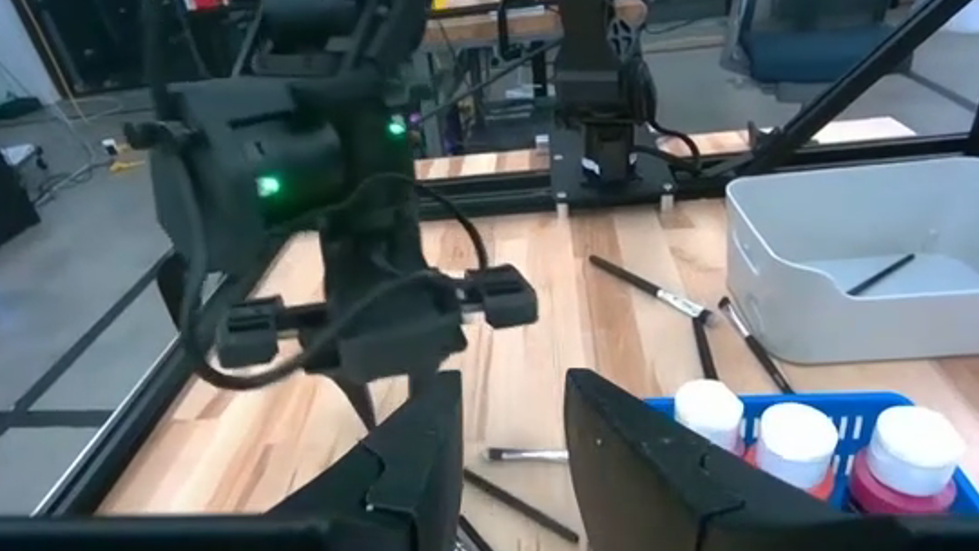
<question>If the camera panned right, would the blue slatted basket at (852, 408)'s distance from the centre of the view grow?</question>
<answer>No</answer>
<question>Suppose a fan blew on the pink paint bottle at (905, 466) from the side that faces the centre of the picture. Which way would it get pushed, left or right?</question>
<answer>Right</answer>
